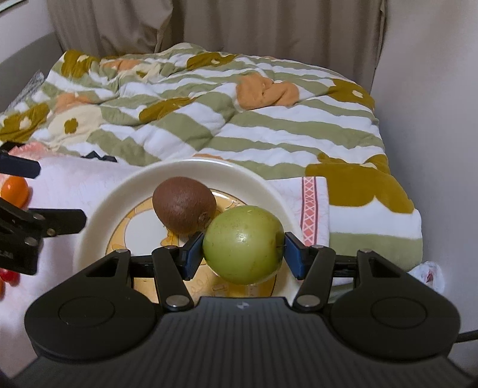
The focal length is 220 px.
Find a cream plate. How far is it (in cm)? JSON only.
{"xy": [125, 220], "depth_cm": 20.6}
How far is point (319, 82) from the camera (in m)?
0.766
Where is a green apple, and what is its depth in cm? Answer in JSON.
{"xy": [243, 244], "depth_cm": 11.3}
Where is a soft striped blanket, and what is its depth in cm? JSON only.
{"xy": [276, 117], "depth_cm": 65.4}
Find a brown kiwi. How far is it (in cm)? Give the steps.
Position in the image: (185, 205)
Endpoints: (168, 228), (198, 181)
Size in the image = √((198 − 168)² + (228 − 181)²) = 56 px
Real size ≈ 4.9 cm
Distance = focal length × real size ÷ size in the image = 220 × 4.9 ÷ 56 = 19.2 cm
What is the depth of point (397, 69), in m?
0.666
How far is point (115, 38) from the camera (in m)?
0.993
